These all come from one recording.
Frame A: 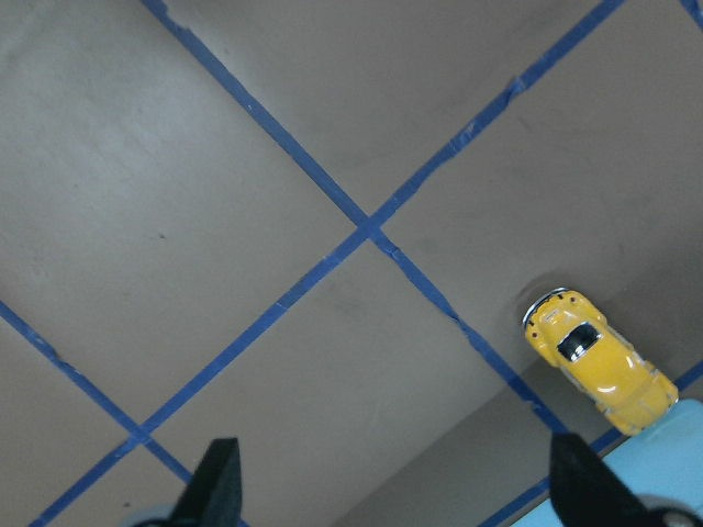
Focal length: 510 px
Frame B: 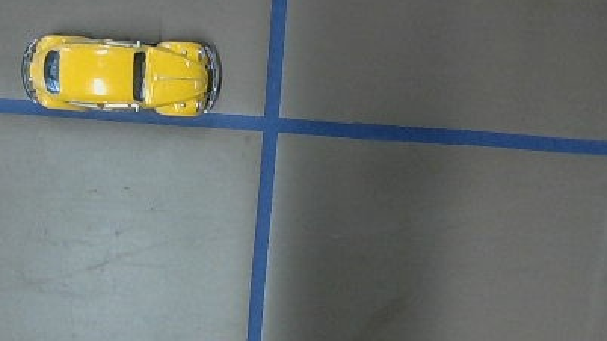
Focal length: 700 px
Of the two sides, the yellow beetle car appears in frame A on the right.
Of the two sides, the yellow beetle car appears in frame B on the left.
